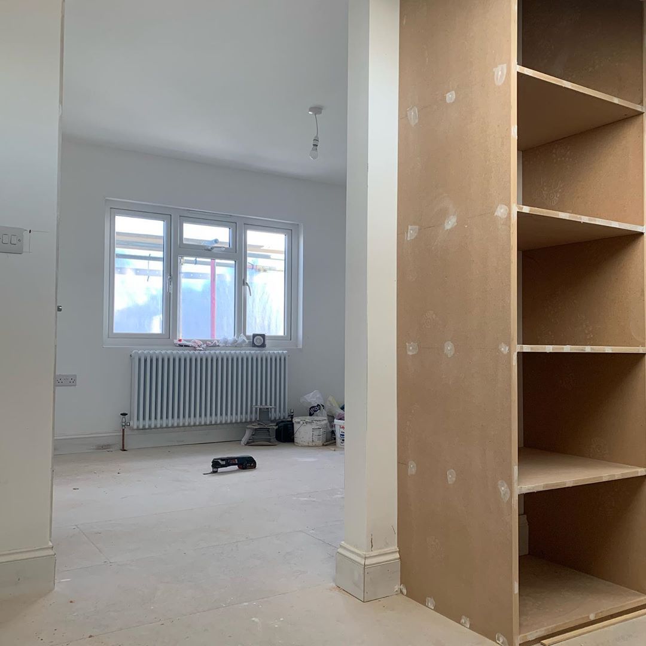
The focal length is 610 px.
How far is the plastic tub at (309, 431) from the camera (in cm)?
548.8
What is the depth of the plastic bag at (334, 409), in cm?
592.2
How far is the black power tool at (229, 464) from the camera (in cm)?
431.6
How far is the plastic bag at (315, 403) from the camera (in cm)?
589.8
